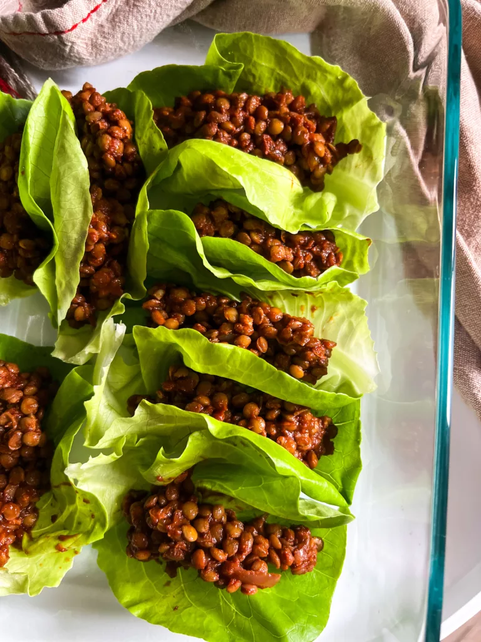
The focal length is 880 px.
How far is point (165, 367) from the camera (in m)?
0.358
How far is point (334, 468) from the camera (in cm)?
36.6
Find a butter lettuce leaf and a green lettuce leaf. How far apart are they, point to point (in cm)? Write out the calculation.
Butter lettuce leaf: at (260, 173), depth: about 34.9 cm
Green lettuce leaf: at (235, 362), depth: about 33.6 cm
Difference across the image: about 7.5 cm
Depth difference = 34.9 - 33.6 = 1.3 cm
Straight-line distance = sqrt(difference across the image^2 + depth difference^2) = sqrt(7.5^2 + 1.3^2) = 7.6 cm
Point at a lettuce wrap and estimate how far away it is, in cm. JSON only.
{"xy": [202, 428], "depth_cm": 33.9}
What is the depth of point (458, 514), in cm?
43.6
